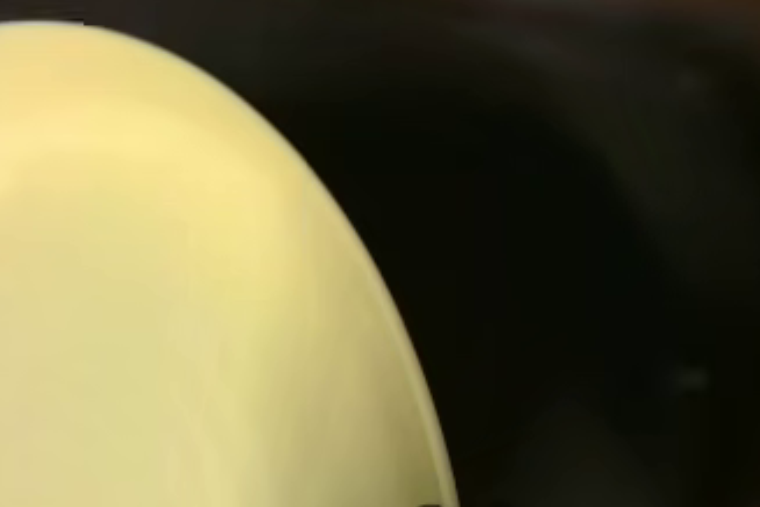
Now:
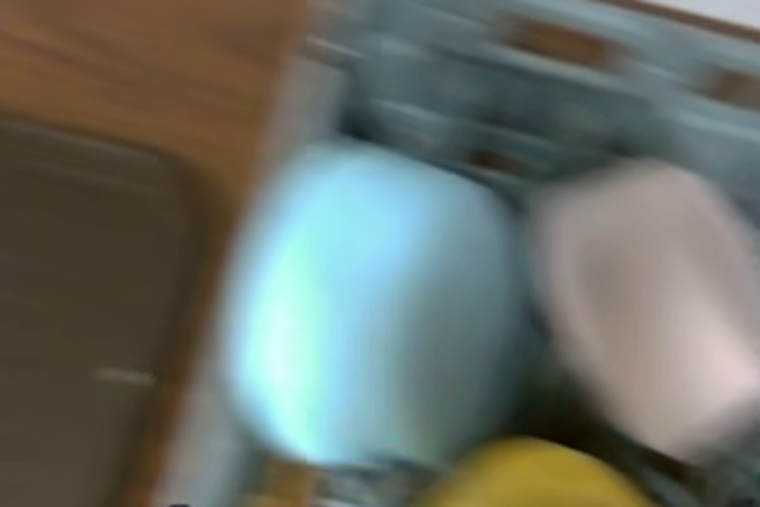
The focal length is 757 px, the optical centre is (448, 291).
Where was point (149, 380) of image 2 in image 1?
[729, 392]
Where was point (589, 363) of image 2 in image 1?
out of view
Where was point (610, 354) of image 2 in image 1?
out of view
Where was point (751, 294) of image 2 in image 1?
out of view
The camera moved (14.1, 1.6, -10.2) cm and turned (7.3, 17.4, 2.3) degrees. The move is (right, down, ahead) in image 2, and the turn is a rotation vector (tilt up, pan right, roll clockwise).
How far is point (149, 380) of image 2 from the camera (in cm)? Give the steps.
In image 1: (729, 392)
Lens distortion: small
Without the rotation = (729, 392) rotated by (-7.3, -17.4, -2.3) degrees = (496, 477)
Parallax in x = 496 - 149 = 347 px
Pixels from centre = 496 - 448 = 48 px
Depth = (focal length * move right - pixels from centre * move ahead) / parallax = (757 * 14.1 - 48 * (-10.2)) / 347 = (10673.7 - (-489.6)) / 347 = 11163.3 / 347 = 32.2 cm
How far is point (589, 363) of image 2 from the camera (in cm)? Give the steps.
In image 1: out of view, so can't triangulate
Depth by eye: about 26.3 cm
